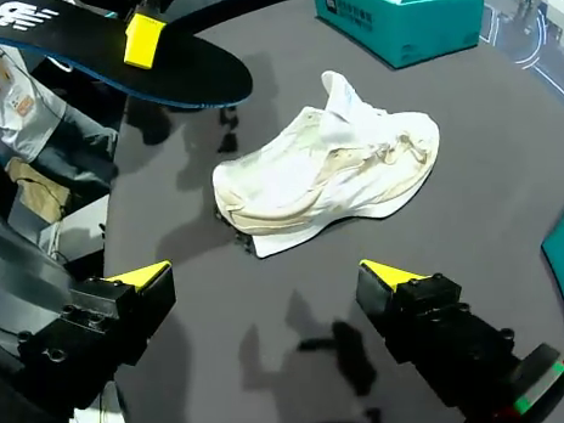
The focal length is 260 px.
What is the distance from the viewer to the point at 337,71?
444mm

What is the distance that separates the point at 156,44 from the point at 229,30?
2.334ft

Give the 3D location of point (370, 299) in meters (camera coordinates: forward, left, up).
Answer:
(0.100, -0.037, -0.038)

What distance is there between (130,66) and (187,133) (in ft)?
1.107

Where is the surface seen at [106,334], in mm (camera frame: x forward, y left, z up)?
(54, 47, -37)

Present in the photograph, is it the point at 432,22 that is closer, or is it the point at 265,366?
the point at 265,366

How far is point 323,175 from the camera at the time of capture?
0.231 metres

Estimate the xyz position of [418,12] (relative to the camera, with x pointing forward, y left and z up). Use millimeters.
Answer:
(307, -255, 337)

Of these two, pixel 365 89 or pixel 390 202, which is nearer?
pixel 390 202

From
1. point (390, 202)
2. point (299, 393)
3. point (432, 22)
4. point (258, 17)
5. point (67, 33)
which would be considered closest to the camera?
point (67, 33)

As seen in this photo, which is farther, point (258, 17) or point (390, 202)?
point (258, 17)

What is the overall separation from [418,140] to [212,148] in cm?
32.1

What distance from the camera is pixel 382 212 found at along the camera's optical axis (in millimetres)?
285

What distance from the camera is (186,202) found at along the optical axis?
1.233ft

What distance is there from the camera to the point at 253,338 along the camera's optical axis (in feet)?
0.875

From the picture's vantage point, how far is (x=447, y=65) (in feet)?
1.276

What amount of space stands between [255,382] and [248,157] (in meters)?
0.248

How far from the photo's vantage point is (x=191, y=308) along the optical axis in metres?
0.297

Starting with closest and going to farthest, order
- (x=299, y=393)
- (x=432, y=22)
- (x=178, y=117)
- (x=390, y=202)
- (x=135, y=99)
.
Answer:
1. (x=299, y=393)
2. (x=390, y=202)
3. (x=432, y=22)
4. (x=178, y=117)
5. (x=135, y=99)

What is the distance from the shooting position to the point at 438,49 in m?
0.388

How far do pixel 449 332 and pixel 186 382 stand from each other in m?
0.306

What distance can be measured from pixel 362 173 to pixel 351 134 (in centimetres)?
4.8

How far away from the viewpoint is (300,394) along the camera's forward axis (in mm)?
226
